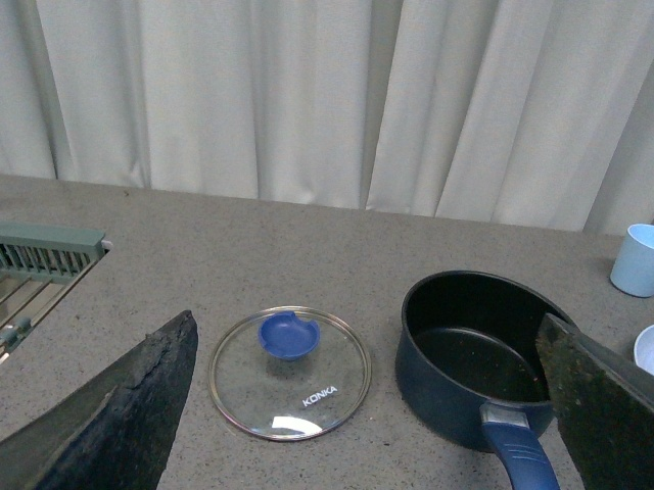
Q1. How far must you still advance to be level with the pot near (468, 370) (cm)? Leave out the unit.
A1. 23.8

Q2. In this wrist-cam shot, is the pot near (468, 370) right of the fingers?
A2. yes

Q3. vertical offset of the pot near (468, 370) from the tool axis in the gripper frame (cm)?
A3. down 26.5

